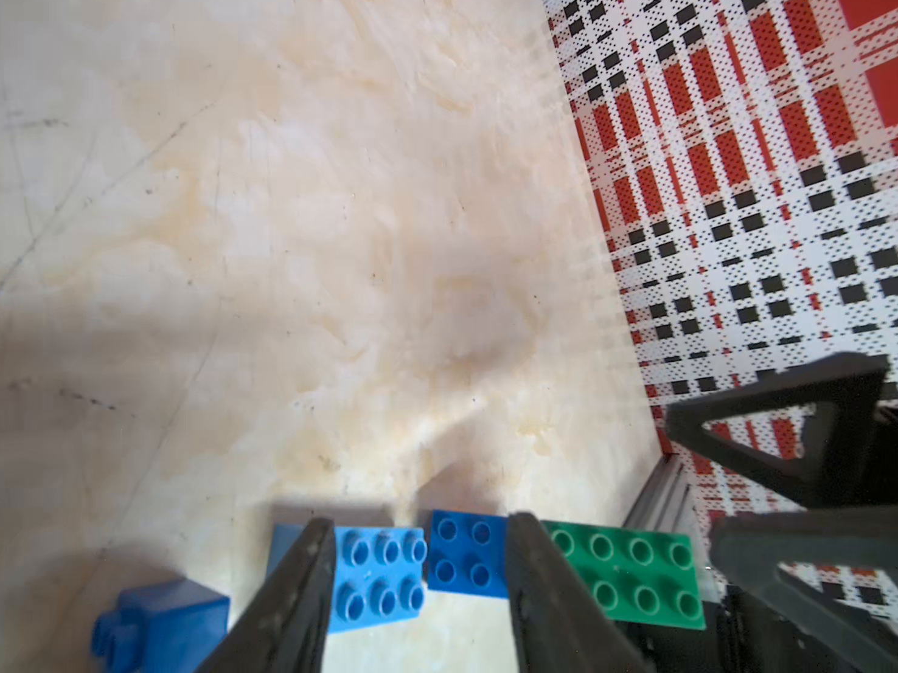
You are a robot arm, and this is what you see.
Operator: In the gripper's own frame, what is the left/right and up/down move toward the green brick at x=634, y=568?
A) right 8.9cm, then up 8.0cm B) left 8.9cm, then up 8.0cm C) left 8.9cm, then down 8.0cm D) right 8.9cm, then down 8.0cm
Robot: D) right 8.9cm, then down 8.0cm
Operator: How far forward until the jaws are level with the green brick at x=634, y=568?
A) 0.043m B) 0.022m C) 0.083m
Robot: A) 0.043m
